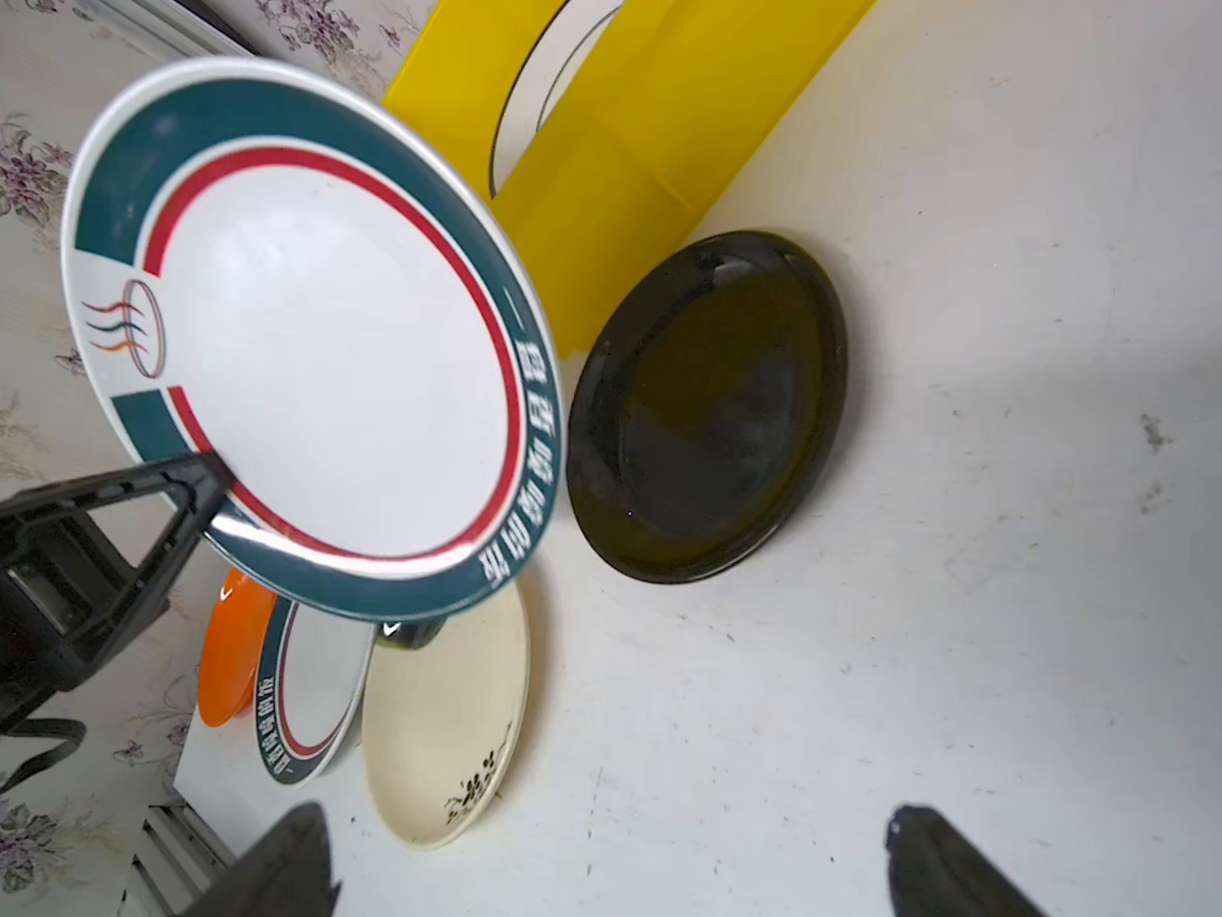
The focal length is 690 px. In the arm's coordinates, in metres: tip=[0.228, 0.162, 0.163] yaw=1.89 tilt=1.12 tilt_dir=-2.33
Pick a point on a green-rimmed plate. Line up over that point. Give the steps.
Green-rimmed plate: pixel (311, 341)
Spot straight below the gripper: (980, 819)
Offset right in the picture ≈ -0.127 m
Offset up in the picture ≈ 0.135 m
Picture right, in the arm's axes = (cos(yaw), sin(yaw)) = (cos(1.89), sin(1.89)) = (-0.314, 0.949)
Picture up, in the arm's axes = (-sin(yaw), cos(yaw)) = (-0.949, -0.314)
Move = offset right × picture right + offset up × picture up = -0.127 × (-0.314, 0.949) + 0.135 × (-0.949, -0.314) = (-0.088, -0.163) m
Target = tip + move = (0.228, 0.162) + (-0.088, -0.163) = (0.140, -0.001) m
Distance to move = √((-0.088)² + (-0.163)²) = 0.185 m
Lined up to begin with (within 0.02 m)? 0.185 ≥ 0.02, so no
